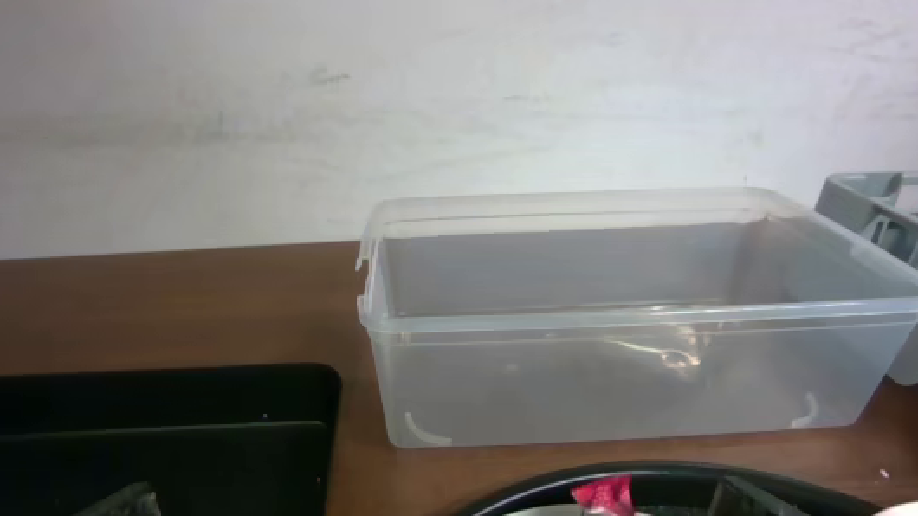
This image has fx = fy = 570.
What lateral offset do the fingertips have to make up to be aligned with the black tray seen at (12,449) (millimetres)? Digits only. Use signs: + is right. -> -265
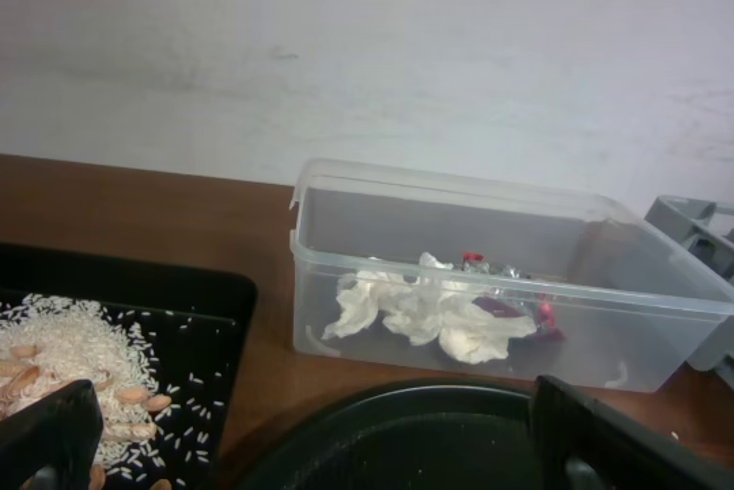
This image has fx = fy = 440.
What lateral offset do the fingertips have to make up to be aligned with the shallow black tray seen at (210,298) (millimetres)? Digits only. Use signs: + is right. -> -86
